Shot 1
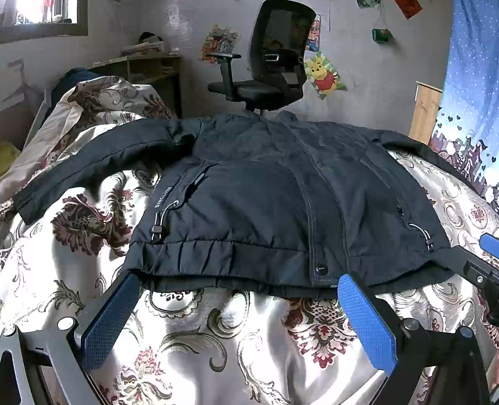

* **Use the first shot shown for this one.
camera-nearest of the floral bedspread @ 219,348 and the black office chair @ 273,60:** the floral bedspread
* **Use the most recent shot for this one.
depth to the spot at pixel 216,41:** 1.61 metres
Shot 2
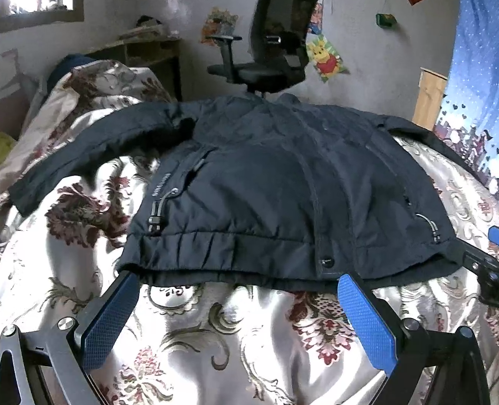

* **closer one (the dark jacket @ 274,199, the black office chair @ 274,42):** the dark jacket
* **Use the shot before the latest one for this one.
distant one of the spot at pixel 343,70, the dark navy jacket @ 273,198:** the spot at pixel 343,70
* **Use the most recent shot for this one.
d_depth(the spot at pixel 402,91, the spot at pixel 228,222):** 1.61 metres
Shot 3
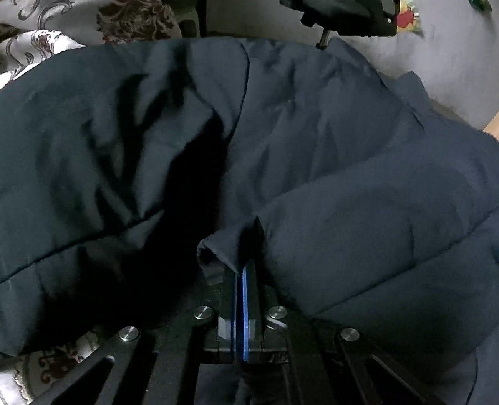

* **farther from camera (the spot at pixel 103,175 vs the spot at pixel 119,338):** the spot at pixel 103,175
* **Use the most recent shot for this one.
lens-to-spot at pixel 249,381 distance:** 0.08 metres
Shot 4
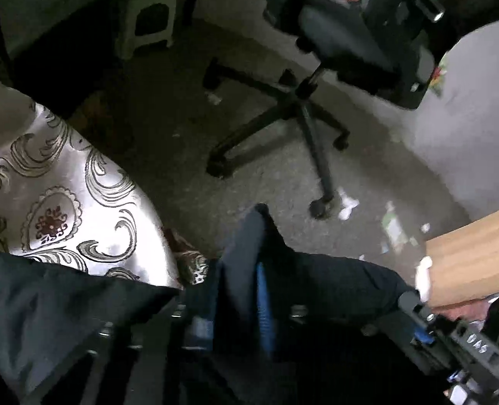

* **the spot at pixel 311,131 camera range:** 0.74 metres
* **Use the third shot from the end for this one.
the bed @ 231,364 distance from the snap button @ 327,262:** 0.15 metres
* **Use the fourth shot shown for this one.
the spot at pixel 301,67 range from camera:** 1.18 metres
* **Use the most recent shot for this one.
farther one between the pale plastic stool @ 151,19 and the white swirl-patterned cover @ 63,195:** the pale plastic stool
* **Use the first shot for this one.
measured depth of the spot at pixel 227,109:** 1.97 metres
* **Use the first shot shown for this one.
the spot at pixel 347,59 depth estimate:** 1.71 metres
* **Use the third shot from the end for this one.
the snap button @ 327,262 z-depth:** 0.24 metres
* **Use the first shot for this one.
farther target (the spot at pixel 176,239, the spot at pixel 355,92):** the spot at pixel 355,92
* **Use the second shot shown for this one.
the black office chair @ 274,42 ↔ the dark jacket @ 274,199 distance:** 1.05 metres
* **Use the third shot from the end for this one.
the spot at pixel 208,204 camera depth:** 0.24 metres
